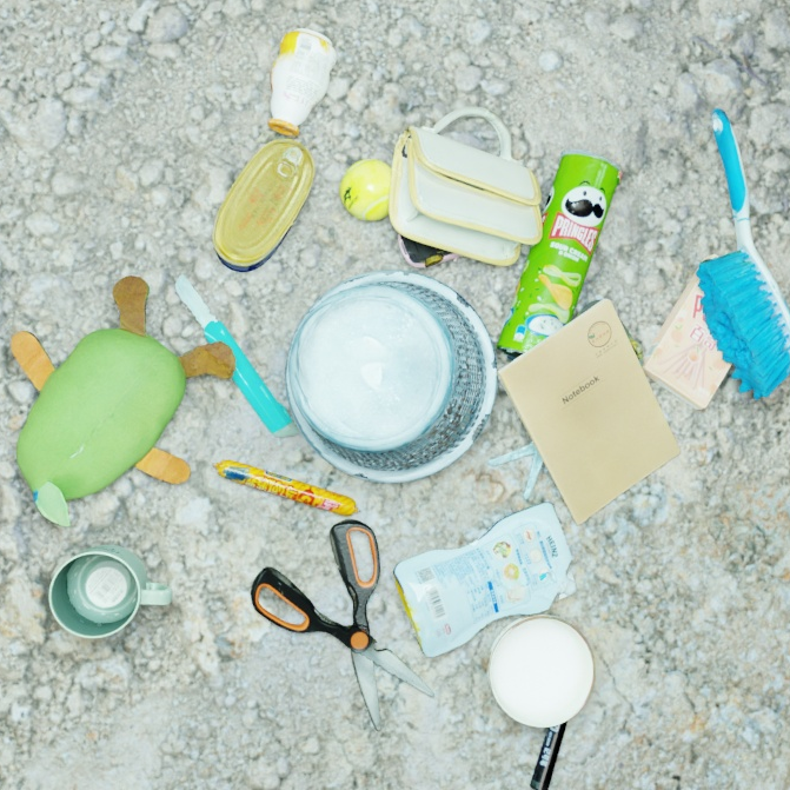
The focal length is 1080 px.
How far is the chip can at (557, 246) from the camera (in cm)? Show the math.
Edge pixels: (583, 153), (513, 358)
Actual size parallel to the image plane ≈ 23.6 cm
Size in the image = sqrt((583 - 513)^2 + (358 - 153)^2) = 217 px
Depth = focal length * actual size / size in the image = 1080 * 23.6 / 217 = 117.5 cm
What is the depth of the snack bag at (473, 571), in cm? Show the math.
Edge pixels: (406, 614), (568, 546)
Actual size parallel to the image plane ≈ 18.8 cm
Size in the image = sqrt((568 - 406)^2 + (614 - 546)^2) = 176 px
Depth = focal length * actual size / size in the image = 1080 * 18.8 / 176 = 115.4 cm
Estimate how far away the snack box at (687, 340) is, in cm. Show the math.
Edge pixels: (698, 277), (645, 371)
Actual size parallel to the image plane ≈ 12.1 cm
Size in the image = sqrt((698 - 645)^2 + (371 - 277)^2) = 108 px
Depth = focal length * actual size / size in the image = 1080 * 12.1 / 108 = 121.0 cm
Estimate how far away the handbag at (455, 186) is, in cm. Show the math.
Edge pixels: (480, 107), (481, 262)
Actual size parallel to the image plane ≈ 16.5 cm
Size in the image = sqrt((481 - 480)^2 + (262 - 107)^2) = 155 px
Depth = focal length * actual size / size in the image = 1080 * 16.5 / 155 = 115.0 cm
